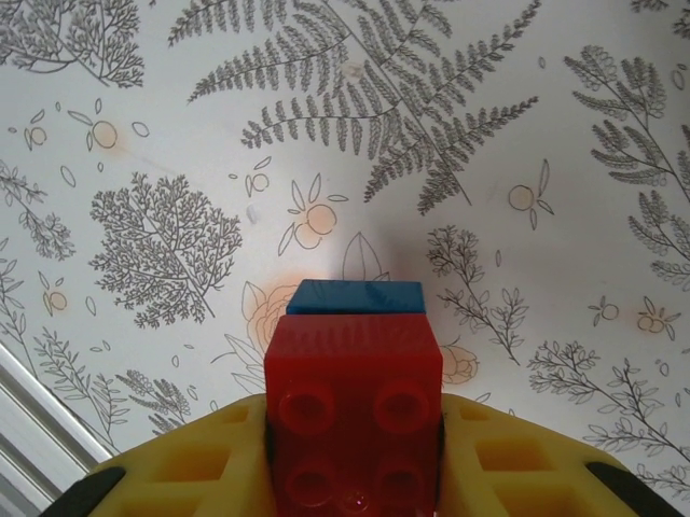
[request] Estimate how far from the lens point (397, 289) is.
[reply] 11.7 cm.
[request] In this picture, how far from the camera is point (344, 135)?
[reply] 13.8 cm.
[request] how far is it point (135, 111) to point (552, 201)
[reply] 14.4 cm.
[request] Report the depth value at point (345, 252).
[reply] 15.0 cm.
[request] 28 cm — is point (135, 111) closer than that to the camera? Answer yes or no.
[reply] Yes.
